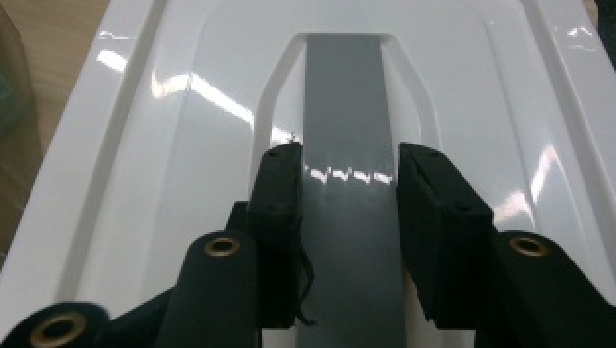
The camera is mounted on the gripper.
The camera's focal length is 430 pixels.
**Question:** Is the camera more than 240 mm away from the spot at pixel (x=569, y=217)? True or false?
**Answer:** false

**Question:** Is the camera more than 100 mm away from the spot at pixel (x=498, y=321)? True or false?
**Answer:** false

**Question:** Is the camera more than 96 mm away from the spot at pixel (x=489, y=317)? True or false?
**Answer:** false

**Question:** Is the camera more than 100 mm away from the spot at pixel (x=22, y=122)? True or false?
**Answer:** true

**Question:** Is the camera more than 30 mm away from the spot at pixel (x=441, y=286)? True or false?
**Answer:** true

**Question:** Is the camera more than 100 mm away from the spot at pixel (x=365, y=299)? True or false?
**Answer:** false

